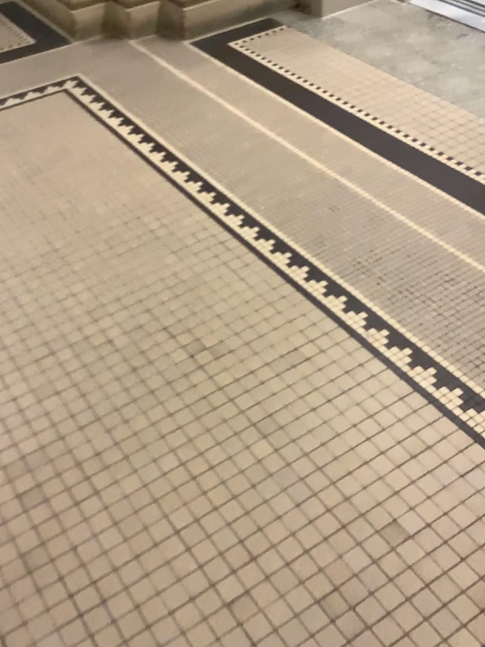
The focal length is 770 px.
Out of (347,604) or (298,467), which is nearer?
(347,604)

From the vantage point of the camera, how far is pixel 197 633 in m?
1.33

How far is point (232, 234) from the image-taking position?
2189 mm

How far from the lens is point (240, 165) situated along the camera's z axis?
247cm

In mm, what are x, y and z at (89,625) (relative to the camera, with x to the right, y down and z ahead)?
(-265, 524, 1350)

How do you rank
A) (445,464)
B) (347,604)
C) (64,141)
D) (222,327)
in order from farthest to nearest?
(64,141), (222,327), (445,464), (347,604)

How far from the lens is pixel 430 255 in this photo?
206 centimetres

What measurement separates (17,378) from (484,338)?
3.62 ft

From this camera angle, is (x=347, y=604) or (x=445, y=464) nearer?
(x=347, y=604)

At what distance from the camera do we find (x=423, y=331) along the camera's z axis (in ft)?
6.05

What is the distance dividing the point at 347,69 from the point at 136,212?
120cm

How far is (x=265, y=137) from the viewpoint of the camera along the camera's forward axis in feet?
8.55

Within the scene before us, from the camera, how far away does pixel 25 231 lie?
229cm

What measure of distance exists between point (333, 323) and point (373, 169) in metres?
0.73

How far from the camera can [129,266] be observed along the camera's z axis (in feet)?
6.94

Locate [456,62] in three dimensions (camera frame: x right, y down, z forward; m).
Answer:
(0.83, -1.02, 2.97)

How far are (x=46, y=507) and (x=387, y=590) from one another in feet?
2.21

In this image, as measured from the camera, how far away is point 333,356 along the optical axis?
1.81 meters

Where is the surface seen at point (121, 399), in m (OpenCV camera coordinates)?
(-0.27, 0.17, 1.75)

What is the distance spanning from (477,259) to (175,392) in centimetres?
89

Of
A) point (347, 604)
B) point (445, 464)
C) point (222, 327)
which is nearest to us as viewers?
point (347, 604)

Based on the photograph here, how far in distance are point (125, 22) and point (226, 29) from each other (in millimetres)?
437

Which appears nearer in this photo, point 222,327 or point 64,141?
point 222,327
